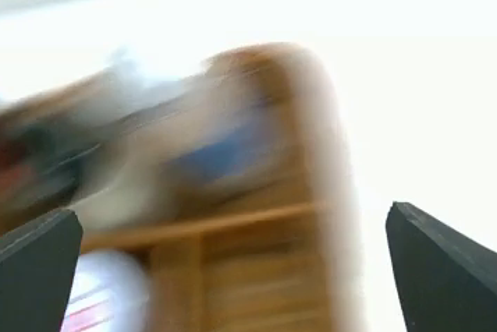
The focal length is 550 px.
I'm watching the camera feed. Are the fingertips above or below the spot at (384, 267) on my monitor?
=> In the picture, the fingertips are above the spot at (384, 267).
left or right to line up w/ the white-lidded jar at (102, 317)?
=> The answer is left.
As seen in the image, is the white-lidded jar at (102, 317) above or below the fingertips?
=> The white-lidded jar at (102, 317) appears below the fingertips in the image.
